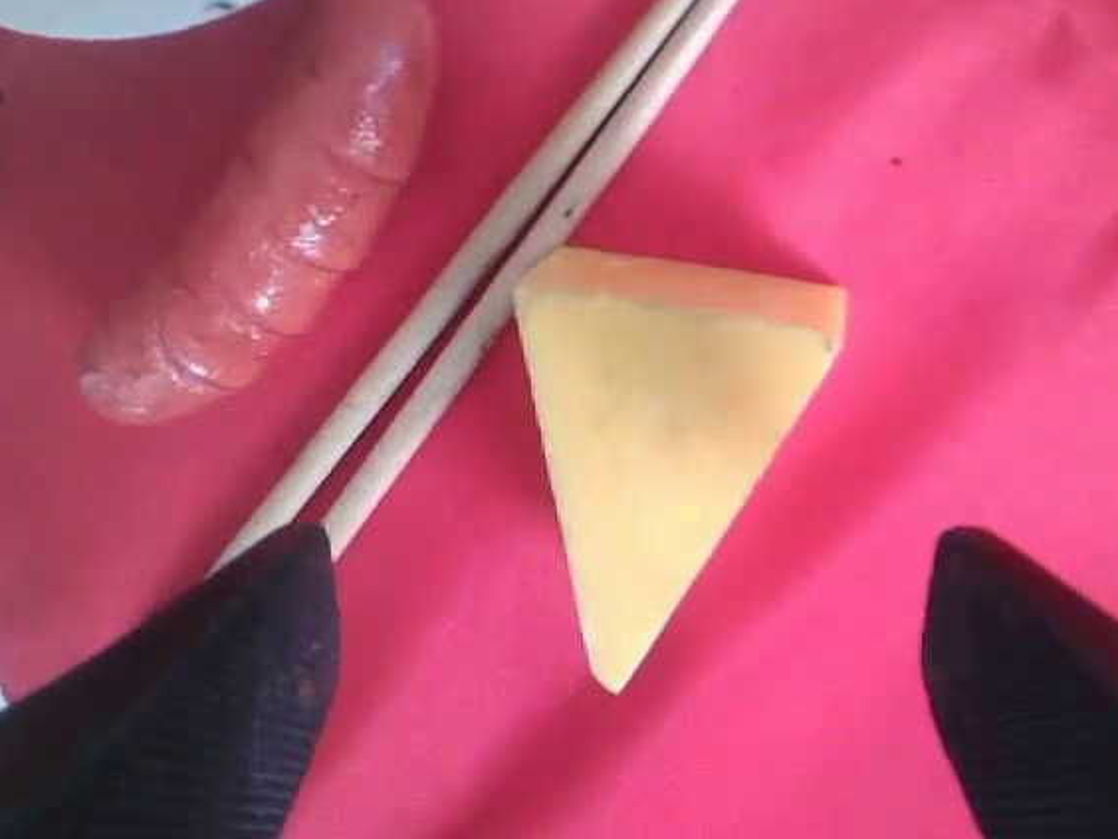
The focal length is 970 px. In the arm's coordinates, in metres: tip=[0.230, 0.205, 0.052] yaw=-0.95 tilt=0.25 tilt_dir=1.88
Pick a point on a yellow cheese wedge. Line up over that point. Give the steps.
Yellow cheese wedge: at (674, 371)
Where the gripper would land: (671, 478)
Offset right in the image ~ -0.001 m
Offset up in the image ~ 0.016 m
Image right, in the arm's axes = (cos(yaw), sin(yaw)) = (cos(-0.95), sin(-0.95)) = (0.582, -0.813)
Image up, in the arm's axes = (-sin(yaw), cos(yaw)) = (0.813, 0.582)
Move = offset right * image right + offset up * image up = -0.001 * (0.582, -0.813) + 0.016 * (0.813, 0.582) = (0.012, 0.010) m
New position = tip + move = (0.230, 0.205) + (0.012, 0.010) = (0.242, 0.215) m
Length of the move = sqrt(0.012**2 + 0.010**2) = 0.016 m
Lined up before moving (within 0.02 m)? 0.016 < 0.02, so yes
